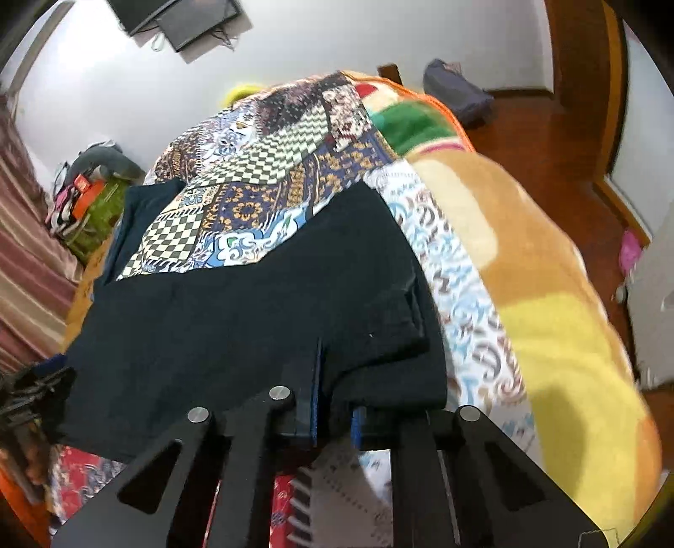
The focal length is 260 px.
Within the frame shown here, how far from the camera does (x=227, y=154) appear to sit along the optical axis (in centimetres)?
56.5

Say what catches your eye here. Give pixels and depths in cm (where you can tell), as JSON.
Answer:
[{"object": "wooden floor", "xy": [547, 127]}, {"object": "yellow-orange blanket", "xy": [547, 295], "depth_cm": 11.2}]

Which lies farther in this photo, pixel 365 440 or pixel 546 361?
pixel 546 361

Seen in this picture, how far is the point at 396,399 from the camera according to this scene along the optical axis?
7.7 cm

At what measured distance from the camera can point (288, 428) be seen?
68 mm

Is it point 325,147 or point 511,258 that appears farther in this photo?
point 325,147

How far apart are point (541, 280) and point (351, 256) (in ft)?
0.405

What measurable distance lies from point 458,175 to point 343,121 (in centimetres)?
25.7

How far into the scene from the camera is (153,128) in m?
1.117

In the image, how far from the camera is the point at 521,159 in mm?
868

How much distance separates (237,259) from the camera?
0.848 ft

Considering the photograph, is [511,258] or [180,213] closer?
[511,258]

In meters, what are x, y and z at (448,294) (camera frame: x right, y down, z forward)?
(0.063, 0.008, 0.127)

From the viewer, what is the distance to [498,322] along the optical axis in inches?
4.15

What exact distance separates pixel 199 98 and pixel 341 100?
121.8 cm

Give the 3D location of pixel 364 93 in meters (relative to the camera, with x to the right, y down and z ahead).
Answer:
(0.061, -0.324, 0.367)

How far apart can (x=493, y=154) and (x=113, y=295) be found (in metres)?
1.375

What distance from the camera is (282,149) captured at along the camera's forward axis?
442mm
